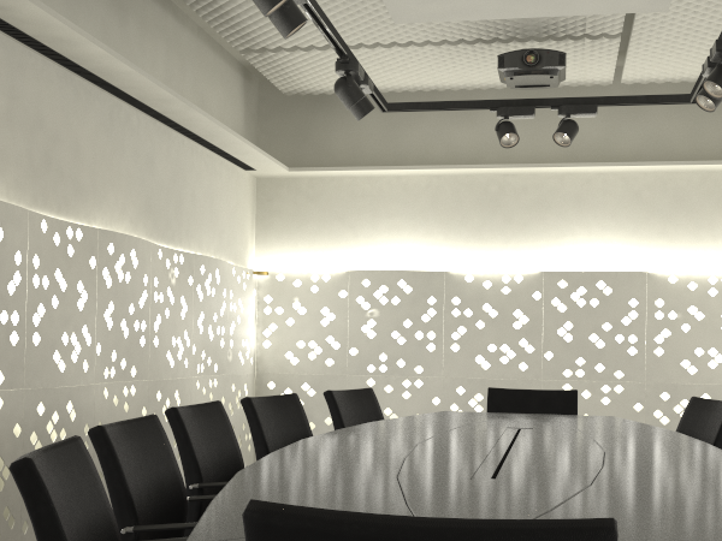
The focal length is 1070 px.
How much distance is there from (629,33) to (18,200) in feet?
11.6

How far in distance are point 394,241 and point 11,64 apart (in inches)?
130

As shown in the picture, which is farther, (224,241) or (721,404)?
(224,241)

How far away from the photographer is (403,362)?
264 inches

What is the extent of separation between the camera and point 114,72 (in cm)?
432

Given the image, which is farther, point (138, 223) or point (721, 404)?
point (138, 223)

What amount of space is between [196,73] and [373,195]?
151cm

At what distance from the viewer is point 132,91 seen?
4649 mm

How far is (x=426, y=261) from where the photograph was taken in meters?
6.73

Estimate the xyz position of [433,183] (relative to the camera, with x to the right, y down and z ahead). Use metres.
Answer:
(0.46, -0.54, 6.76)

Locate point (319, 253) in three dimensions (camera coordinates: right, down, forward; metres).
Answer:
(-0.27, -0.11, 6.86)

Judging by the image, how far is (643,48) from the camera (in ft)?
18.3

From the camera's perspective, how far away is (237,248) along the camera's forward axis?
657 centimetres

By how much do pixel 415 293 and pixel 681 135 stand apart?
1849mm

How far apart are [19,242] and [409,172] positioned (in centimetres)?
329

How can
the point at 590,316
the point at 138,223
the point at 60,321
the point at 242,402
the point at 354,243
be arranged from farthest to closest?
1. the point at 354,243
2. the point at 590,316
3. the point at 138,223
4. the point at 60,321
5. the point at 242,402

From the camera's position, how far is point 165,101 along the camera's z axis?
190 inches

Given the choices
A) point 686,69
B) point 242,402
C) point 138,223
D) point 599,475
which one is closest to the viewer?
point 599,475

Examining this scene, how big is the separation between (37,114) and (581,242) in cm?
361

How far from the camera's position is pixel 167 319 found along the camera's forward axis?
522 cm

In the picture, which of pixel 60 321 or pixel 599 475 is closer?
pixel 599 475

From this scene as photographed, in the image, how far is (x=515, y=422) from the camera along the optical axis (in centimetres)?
407

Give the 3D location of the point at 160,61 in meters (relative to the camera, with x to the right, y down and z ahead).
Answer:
(-0.99, -1.03, 5.31)
